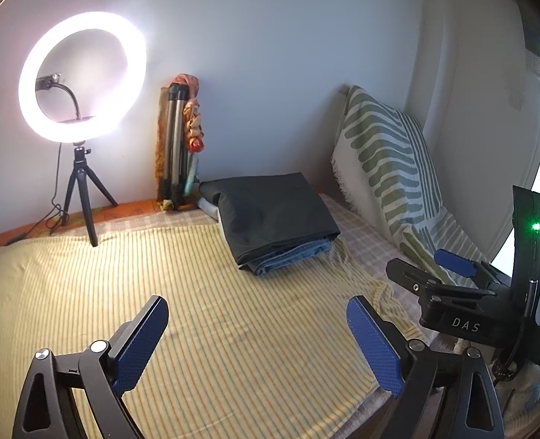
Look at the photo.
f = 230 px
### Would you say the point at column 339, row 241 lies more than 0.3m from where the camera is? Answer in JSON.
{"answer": true}

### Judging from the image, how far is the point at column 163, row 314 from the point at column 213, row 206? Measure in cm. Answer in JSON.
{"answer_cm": 42.1}

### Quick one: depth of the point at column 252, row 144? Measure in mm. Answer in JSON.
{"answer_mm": 639}

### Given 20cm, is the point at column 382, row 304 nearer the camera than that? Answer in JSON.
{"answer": false}

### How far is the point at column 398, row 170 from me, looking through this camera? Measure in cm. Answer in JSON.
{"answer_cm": 65.3}

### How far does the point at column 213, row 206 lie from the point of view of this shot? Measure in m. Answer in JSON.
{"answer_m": 0.498}

